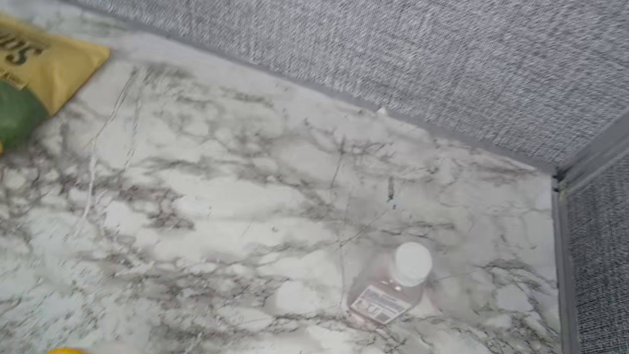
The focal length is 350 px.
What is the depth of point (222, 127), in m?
0.596
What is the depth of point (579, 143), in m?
0.599
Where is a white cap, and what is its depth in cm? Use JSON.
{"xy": [412, 260], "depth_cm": 35.9}
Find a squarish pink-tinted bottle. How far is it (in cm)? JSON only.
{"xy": [387, 292], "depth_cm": 38.3}
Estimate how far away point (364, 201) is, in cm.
57.3
